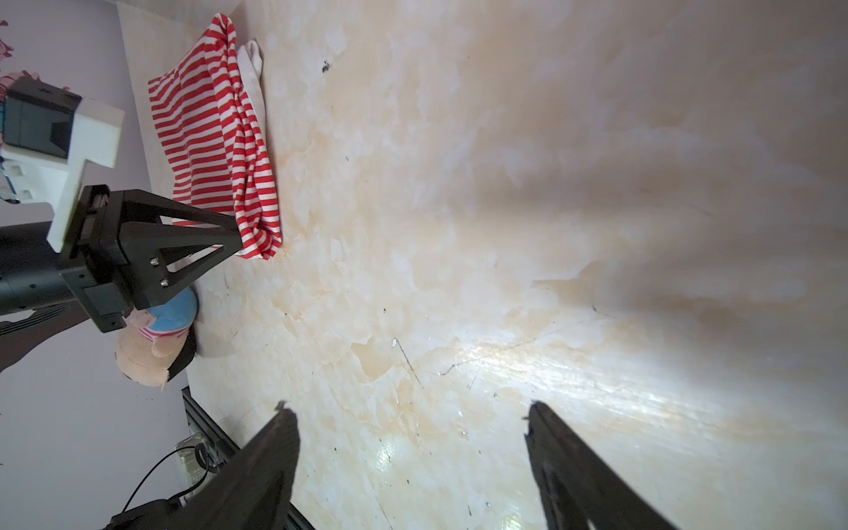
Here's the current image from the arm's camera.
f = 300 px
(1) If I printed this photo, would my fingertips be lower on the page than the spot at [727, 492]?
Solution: No.
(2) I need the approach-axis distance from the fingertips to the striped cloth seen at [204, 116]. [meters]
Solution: That'd be 0.264 meters.
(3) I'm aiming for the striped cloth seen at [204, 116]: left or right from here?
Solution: My answer: left.
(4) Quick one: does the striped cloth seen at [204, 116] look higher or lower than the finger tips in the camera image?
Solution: The striped cloth seen at [204, 116] is higher in the camera image.
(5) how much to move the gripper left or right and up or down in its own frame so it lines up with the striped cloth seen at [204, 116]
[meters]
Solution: You'd move 0.216 meters left and 0.072 meters up.
